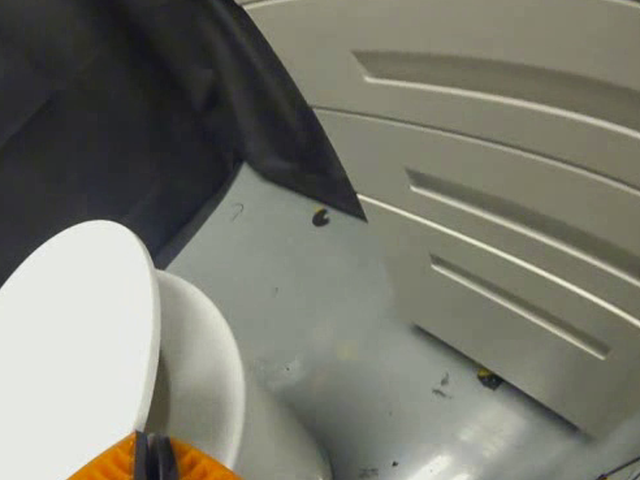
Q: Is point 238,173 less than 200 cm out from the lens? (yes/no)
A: Yes
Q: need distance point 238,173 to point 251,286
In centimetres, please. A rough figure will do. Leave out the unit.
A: 47
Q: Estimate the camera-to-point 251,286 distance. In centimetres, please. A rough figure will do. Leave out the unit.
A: 87
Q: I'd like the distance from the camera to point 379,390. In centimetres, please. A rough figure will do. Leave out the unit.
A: 63
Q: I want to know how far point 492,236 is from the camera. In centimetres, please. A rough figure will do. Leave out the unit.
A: 32
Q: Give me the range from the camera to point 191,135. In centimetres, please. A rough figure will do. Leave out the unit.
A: 119
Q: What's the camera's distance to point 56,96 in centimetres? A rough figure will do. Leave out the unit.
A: 87
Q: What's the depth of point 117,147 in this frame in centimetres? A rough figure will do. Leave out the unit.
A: 103
